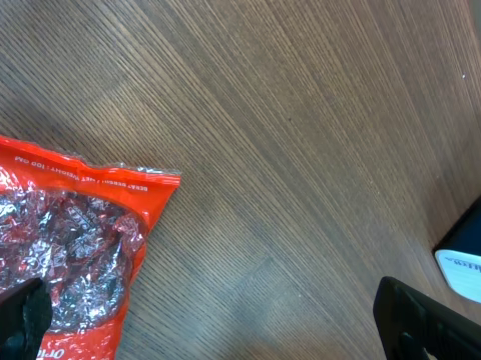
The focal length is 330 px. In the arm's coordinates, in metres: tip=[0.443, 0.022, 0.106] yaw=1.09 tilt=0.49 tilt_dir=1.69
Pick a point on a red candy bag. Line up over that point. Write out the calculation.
Red candy bag: at (53, 216)
Spot straight below the gripper: (143, 213)
Error right in the picture ≈ -0.044 m
Error up in the picture ≈ 0.004 m
Picture right, in the arm's axes = (cos(yaw), sin(yaw)) = (cos(1.09), sin(1.09)) = (0.462, 0.887)
Picture up, in the arm's axes = (-sin(yaw), cos(yaw)) = (-0.887, 0.462)
Move = error right × picture right + error up × picture up = -0.044 × (0.462, 0.887) + 0.004 × (-0.887, 0.462) = (-0.024, -0.037) m
Goal = tip + move = (0.443, 0.022) + (-0.024, -0.037) = (0.419, -0.015) m
Distance to move = √((-0.024)² + (-0.037)²) = 0.044 m
Lined up already (within 0.02 m)? 0.044 ≥ 0.02, so no
